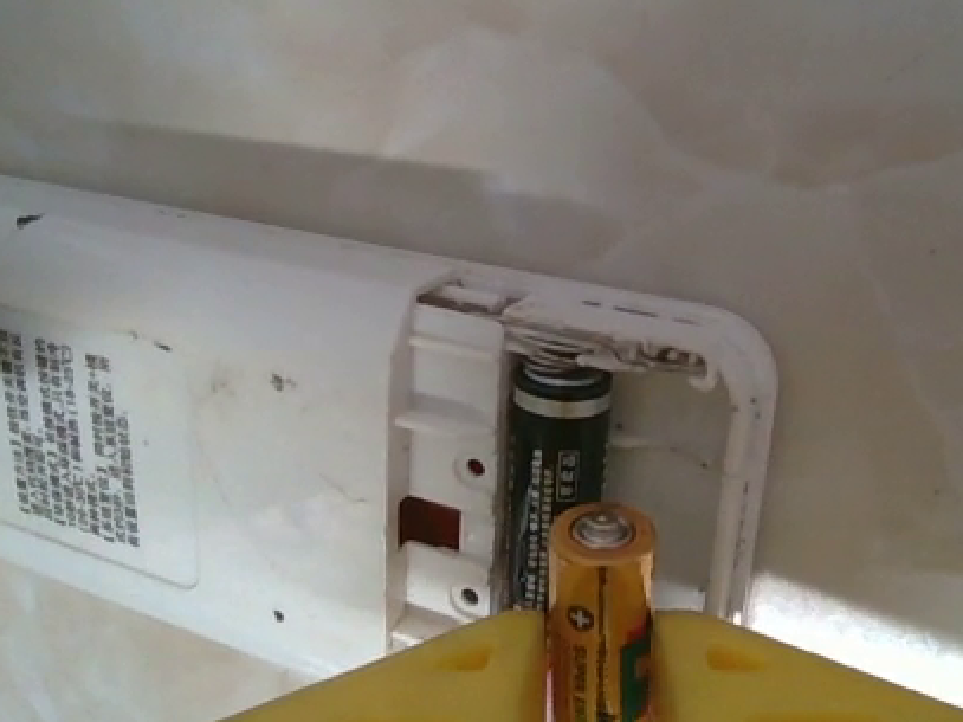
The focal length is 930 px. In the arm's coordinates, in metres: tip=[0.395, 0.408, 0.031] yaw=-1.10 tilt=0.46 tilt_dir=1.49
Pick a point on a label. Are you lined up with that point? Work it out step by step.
Label: at (76, 410)
Spot straight below the gripper: (600, 655)
Error right in the image: about -0.068 m
Error up in the image: about 0.019 m
Image right, in the arm's axes = (cos(yaw), sin(yaw)) = (cos(-1.10), sin(-1.10)) = (0.454, -0.891)
Image up, in the arm's axes = (-sin(yaw), cos(yaw)) = (0.891, 0.454)
Move = error right * image right + error up * image up = -0.068 * (0.454, -0.891) + 0.019 * (0.891, 0.454) = (-0.014, 0.069) m
New position = tip + move = (0.395, 0.408) + (-0.014, 0.069) = (0.381, 0.477) m
Distance to move = sqrt((-0.014)^2 + 0.069^2) = 0.070 m
Lined up (within 0.02 m)? 0.070 >= 0.02, so no
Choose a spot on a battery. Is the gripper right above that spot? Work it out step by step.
Battery: at (559, 405)
Spot straight below the gripper: (600, 655)
Error right in the image: about -0.007 m
Error up in the image: about 0.025 m
Image right, in the arm's axes = (cos(yaw), sin(yaw)) = (cos(-1.10), sin(-1.10)) = (0.454, -0.891)
Image up, in the arm's axes = (-sin(yaw), cos(yaw)) = (0.891, 0.454)
Move = error right * image right + error up * image up = -0.007 * (0.454, -0.891) + 0.025 * (0.891, 0.454) = (0.019, 0.018) m
New position = tip + move = (0.395, 0.408) + (0.019, 0.018) = (0.414, 0.426) m
Distance to move = sqrt(0.019^2 + 0.018^2) = 0.026 m
Lined up (within 0.02 m)? 0.026 >= 0.02, so no
